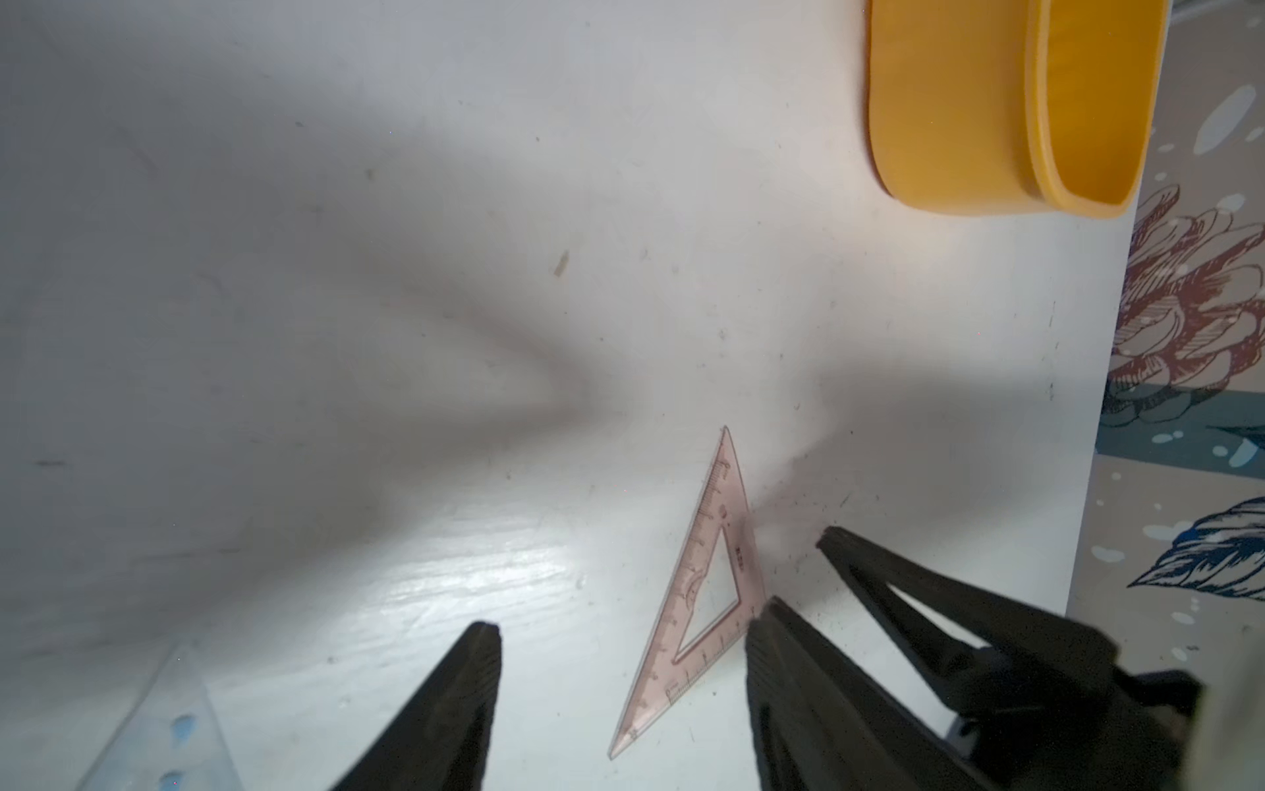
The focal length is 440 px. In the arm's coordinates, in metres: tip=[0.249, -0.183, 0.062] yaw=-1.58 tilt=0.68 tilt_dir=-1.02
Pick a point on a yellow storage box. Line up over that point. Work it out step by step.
Yellow storage box: at (958, 102)
Going straight down, the gripper lands at: (532, 543)
Error right in the image: about 0.152 m
Error up in the image: about 0.137 m
Image right, in the arm's axes = (cos(yaw), sin(yaw)) = (cos(-1.58), sin(-1.58)) = (-0.009, -1.000)
Image up, in the arm's axes = (-sin(yaw), cos(yaw)) = (1.000, -0.009)
Move = error right * image right + error up * image up = 0.152 * (-0.009, -1.000) + 0.137 * (1.000, -0.009) = (0.136, -0.153) m
Goal = tip + move = (0.249, -0.183) + (0.136, -0.153) = (0.385, -0.336) m
Length of the move = sqrt(0.136^2 + (-0.153)^2) = 0.205 m
Lined up before the move (within 0.02 m)? 0.205 >= 0.02, so no
